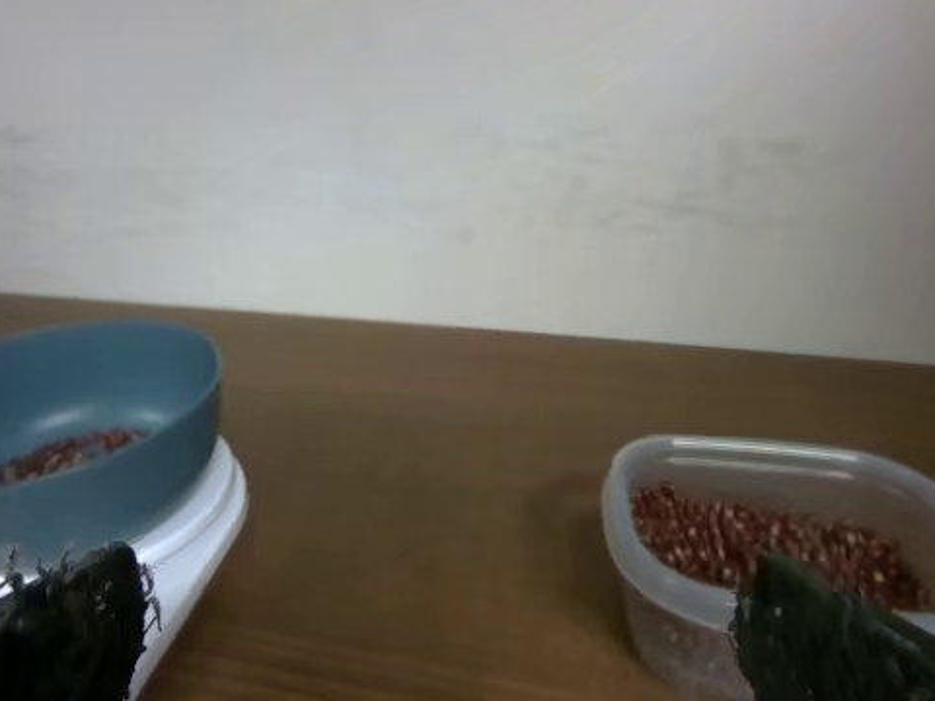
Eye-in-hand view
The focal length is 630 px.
<question>Which is closer, the bowl at (x=28, y=398) or the scale at (x=193, y=536), to the gripper fingertips?</question>
<answer>The scale</answer>
